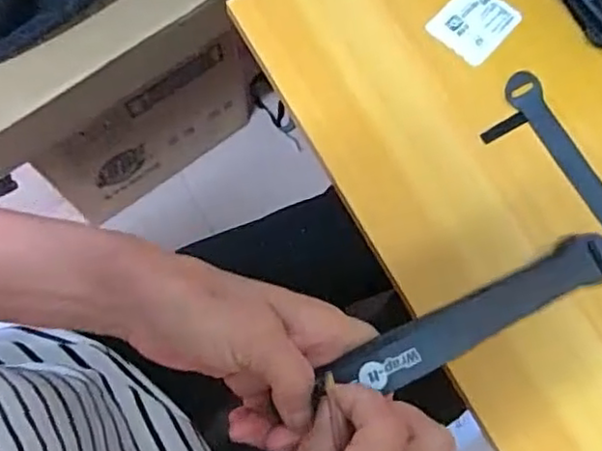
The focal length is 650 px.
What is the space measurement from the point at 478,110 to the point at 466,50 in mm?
52

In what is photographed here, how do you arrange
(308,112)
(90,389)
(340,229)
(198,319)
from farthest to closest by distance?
(340,229), (308,112), (90,389), (198,319)

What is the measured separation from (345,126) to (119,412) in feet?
0.79

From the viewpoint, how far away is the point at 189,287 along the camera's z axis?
26.6 centimetres

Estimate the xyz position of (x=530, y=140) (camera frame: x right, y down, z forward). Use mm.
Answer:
(162, -60, 451)

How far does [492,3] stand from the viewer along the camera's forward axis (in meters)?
0.48

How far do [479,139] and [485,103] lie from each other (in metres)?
0.03

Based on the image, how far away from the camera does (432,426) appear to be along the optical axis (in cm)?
26.3

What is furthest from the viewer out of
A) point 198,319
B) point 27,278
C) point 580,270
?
point 580,270

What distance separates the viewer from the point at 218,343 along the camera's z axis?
0.27m

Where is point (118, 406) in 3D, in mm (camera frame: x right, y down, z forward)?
(-110, 110, 401)

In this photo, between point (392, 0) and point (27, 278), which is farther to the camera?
point (392, 0)

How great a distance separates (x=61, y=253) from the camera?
0.29 meters

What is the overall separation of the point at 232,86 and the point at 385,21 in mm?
450

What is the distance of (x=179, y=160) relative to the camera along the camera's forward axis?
0.96m

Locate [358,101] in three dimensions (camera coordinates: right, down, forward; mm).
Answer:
(42, -88, 463)

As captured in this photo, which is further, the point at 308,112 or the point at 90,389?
the point at 308,112

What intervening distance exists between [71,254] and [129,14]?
41.9 cm

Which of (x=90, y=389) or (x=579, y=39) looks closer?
(x=90, y=389)

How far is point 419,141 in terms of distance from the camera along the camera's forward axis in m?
0.46

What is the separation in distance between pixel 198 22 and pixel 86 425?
0.44m

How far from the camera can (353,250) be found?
1.769ft

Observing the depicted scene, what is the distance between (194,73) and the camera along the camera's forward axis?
80.9cm
